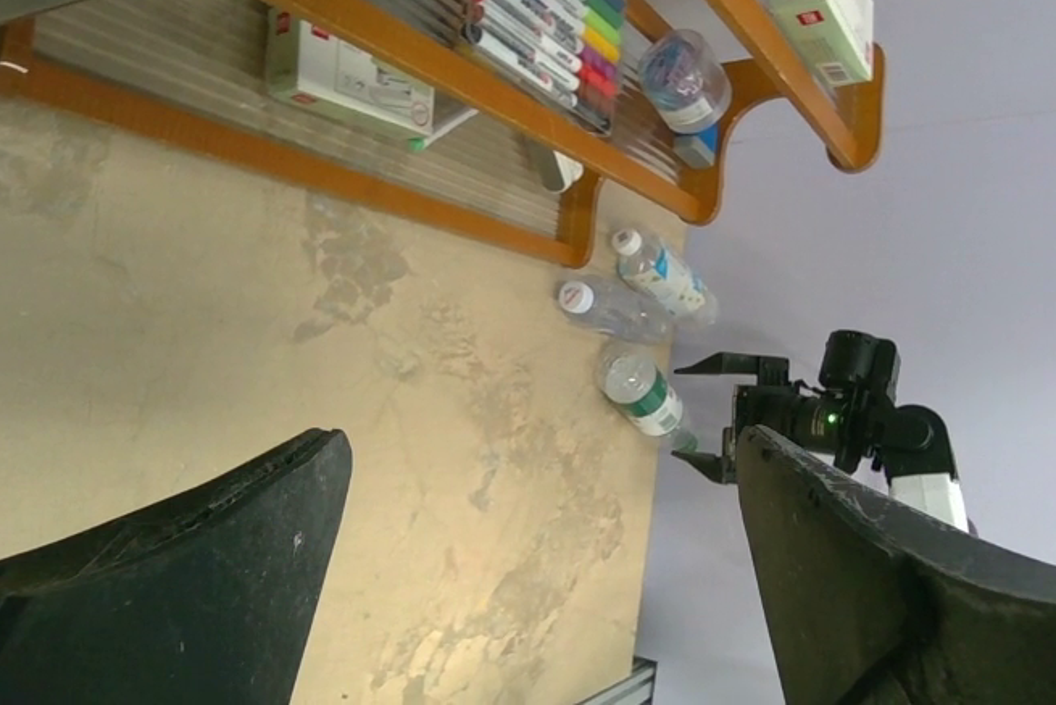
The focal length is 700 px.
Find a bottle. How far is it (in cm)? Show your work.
Location: (602, 305)
Endpoints: (607, 334), (623, 285)
Apparent size = √((623 - 607)² + (334 - 285)²) = 52 px
True size ≈ 5.5 cm
Depth = focal length · true size / apparent size = 700 · 5.5 / 52 = 74.0 cm
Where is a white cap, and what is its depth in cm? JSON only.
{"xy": [624, 241], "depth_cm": 78.3}
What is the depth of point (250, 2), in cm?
43.6
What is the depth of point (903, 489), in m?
0.60
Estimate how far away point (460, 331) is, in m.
0.61
